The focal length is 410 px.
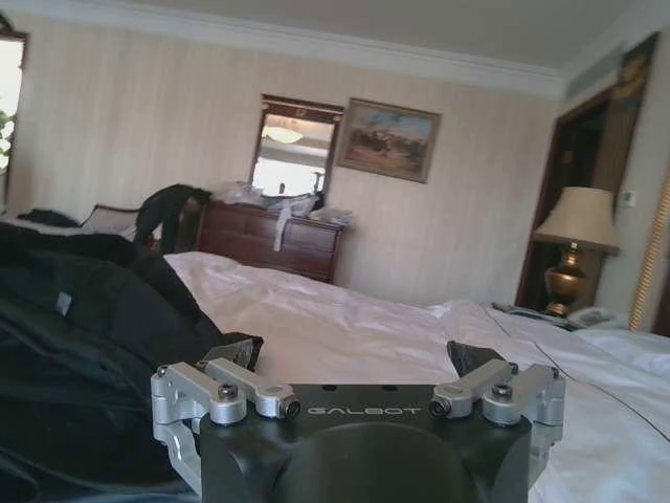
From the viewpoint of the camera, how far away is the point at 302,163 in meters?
3.66

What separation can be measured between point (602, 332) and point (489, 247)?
2096mm

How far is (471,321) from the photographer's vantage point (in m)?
1.23

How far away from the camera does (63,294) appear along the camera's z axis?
379 mm

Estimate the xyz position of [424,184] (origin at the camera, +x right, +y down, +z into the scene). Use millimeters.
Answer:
(827, -617, 3609)

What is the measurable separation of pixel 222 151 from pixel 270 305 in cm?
296.8

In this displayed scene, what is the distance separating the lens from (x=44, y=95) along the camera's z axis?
389.9cm

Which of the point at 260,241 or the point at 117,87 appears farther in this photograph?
the point at 117,87

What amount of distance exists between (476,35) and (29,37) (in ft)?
13.40

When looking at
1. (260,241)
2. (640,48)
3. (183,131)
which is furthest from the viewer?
(183,131)

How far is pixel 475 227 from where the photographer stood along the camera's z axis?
3585mm

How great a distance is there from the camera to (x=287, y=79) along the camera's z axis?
12.060 feet

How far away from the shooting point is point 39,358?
36.0 centimetres

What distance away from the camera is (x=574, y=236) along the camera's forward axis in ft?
6.99

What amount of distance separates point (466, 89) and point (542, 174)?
0.98m

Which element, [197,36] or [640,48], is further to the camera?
[197,36]

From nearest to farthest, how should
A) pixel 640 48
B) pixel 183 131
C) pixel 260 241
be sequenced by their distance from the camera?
pixel 640 48
pixel 260 241
pixel 183 131

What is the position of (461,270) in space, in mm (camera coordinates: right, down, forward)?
(1152, 140, 3616)

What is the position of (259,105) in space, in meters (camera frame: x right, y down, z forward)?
(-0.649, -1.360, 3.711)

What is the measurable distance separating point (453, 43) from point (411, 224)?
1518 millimetres

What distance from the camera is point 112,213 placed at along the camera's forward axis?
3.76 m

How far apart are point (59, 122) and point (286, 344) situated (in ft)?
13.99
